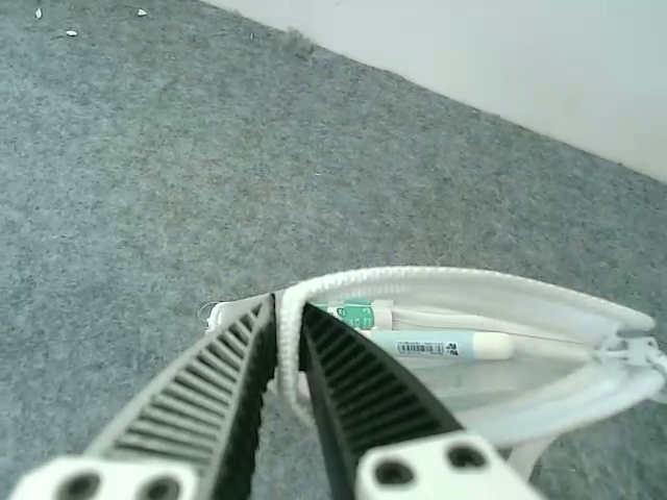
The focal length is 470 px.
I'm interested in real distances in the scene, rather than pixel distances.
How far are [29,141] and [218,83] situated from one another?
0.488 ft

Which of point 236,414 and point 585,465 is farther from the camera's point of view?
point 585,465

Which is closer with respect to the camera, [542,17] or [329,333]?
[329,333]

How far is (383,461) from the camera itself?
76 mm

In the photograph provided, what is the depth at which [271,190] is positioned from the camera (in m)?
0.351

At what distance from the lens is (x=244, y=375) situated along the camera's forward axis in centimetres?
10.4

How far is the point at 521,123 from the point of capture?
43.6cm

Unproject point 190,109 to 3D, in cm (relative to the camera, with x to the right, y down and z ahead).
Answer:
(-11.4, -11.5, 37.8)

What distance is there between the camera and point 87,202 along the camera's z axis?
33.0 centimetres

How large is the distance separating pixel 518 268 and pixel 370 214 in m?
0.117

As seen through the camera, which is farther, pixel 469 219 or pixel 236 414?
pixel 469 219

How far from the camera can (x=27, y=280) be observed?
0.300 meters

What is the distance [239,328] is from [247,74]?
0.334 meters

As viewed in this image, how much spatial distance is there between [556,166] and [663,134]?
3.98 inches

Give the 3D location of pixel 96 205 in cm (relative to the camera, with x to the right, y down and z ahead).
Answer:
(-16.5, -3.4, 33.0)

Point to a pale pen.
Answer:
(438,347)

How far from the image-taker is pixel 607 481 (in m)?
0.281

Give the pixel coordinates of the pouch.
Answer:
[448, 279]

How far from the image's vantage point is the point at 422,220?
0.356m
